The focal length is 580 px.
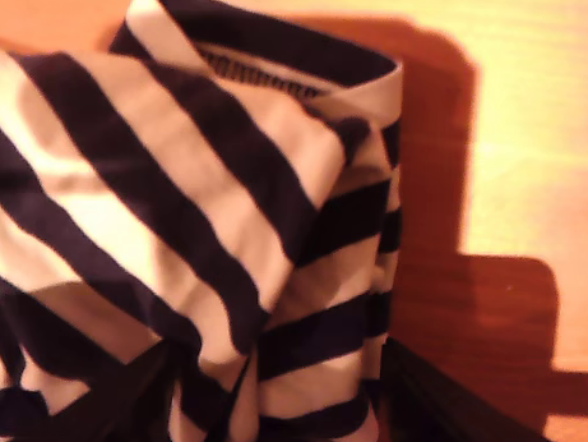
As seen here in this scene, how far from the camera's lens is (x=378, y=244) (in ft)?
0.395

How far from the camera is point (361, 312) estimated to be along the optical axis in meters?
0.121

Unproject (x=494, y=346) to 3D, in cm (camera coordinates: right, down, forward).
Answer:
(4.9, 3.1, 14.4)

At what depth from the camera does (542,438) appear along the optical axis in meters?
0.089

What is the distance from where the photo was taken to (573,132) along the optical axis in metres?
0.135

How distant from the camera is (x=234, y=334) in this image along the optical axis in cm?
11.3

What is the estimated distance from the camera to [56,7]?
14.4 centimetres

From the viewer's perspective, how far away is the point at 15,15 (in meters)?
0.146

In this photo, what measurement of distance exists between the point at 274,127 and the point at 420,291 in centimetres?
6.0

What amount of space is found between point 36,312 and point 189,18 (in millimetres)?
71

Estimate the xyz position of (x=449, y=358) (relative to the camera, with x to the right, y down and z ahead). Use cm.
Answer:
(3.9, 3.4, 14.6)

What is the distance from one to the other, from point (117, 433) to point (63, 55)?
0.072 m

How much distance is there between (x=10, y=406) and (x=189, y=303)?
0.058 m

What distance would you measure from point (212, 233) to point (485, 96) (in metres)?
0.071

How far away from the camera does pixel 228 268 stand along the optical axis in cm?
11.2

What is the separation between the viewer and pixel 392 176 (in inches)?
4.69

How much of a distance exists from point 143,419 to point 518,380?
0.300ft

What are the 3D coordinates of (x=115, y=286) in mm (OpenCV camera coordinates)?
(-37, 13, 117)
